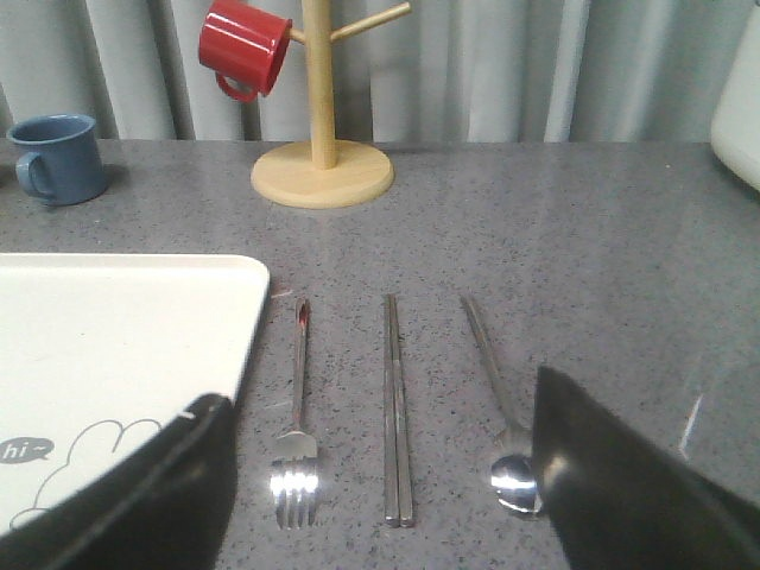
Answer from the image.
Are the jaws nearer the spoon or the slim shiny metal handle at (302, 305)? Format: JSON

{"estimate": "spoon"}

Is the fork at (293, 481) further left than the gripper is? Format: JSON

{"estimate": true}

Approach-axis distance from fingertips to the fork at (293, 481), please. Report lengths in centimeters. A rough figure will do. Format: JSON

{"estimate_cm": 15}

